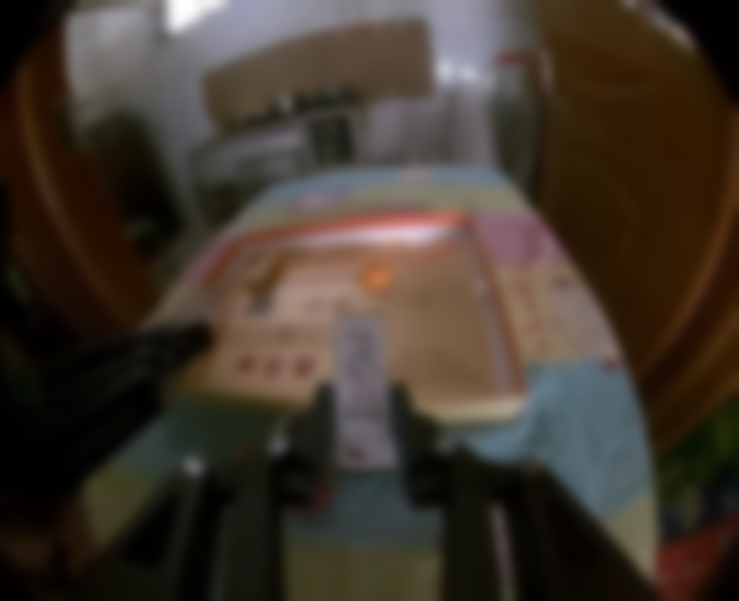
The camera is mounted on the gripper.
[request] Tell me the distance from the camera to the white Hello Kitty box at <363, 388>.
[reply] 0.121 meters
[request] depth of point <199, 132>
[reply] 1.787 meters
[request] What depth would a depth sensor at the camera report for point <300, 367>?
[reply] 0.224 meters
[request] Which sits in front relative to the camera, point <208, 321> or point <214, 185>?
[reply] point <208, 321>
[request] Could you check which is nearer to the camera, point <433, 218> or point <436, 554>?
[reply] point <436, 554>
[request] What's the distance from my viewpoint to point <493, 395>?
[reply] 0.181 meters
